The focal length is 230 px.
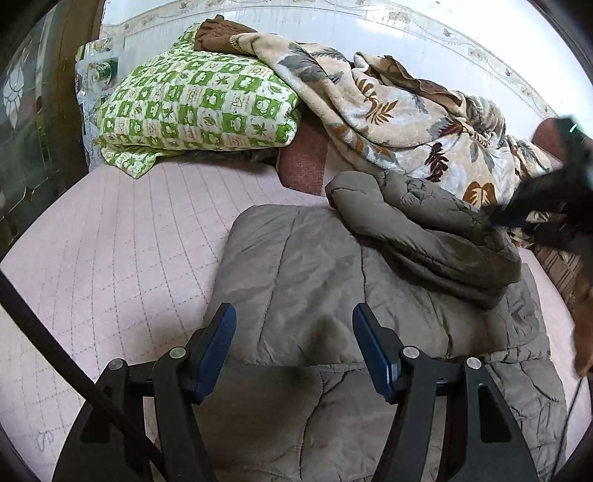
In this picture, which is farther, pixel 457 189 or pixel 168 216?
pixel 457 189

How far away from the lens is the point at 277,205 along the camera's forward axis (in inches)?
10.18

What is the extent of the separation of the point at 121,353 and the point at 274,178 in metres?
0.421

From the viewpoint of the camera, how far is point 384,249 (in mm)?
213

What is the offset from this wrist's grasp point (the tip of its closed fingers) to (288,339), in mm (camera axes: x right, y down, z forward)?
(-4, 27, 15)

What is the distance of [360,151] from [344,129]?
4.7 centimetres

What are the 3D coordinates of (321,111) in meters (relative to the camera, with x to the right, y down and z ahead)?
(0.046, -0.235, 0.343)

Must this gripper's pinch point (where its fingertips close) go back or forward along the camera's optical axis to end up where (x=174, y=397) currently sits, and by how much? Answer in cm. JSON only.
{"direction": "back", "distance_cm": 8.0}

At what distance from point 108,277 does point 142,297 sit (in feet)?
0.219

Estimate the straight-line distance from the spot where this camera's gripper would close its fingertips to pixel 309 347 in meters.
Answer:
0.035

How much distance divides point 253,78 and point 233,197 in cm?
21.3

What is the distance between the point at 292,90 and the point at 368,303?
35.7cm

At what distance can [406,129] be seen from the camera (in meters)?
0.379

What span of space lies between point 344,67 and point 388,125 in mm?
179

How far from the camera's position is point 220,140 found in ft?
1.193

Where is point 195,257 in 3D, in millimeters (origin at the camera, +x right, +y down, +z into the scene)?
(-124, 12, 264)

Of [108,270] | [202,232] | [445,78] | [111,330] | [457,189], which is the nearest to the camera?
[111,330]

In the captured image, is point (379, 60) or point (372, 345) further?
point (379, 60)

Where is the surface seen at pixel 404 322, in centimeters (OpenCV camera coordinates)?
(8.1, 5.6, 15.0)

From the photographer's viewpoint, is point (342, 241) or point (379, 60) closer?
point (342, 241)

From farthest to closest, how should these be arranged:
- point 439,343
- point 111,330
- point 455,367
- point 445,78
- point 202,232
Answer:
point 445,78 > point 202,232 > point 111,330 > point 439,343 > point 455,367

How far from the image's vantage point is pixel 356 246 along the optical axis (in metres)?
0.212

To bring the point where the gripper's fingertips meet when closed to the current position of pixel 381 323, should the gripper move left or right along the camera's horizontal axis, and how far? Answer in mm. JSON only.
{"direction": "right", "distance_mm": 61}

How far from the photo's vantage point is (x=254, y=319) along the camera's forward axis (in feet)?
0.509

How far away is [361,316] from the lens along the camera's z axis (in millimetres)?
99

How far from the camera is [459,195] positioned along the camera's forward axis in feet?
1.314

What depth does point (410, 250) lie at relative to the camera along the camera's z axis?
0.182 metres
